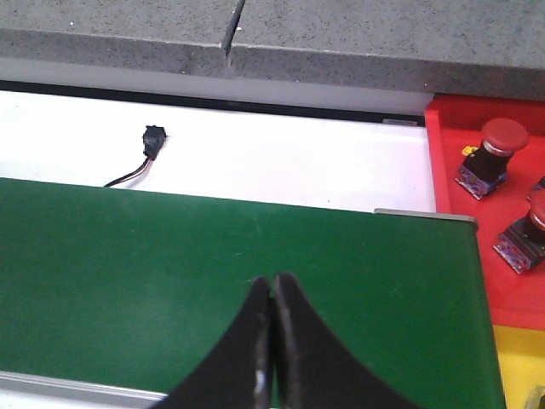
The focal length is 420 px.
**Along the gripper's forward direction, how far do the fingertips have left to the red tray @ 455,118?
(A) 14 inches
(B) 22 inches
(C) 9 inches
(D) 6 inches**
(A)

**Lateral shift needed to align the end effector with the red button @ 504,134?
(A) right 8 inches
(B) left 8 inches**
(A)

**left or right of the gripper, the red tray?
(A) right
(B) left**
(A)

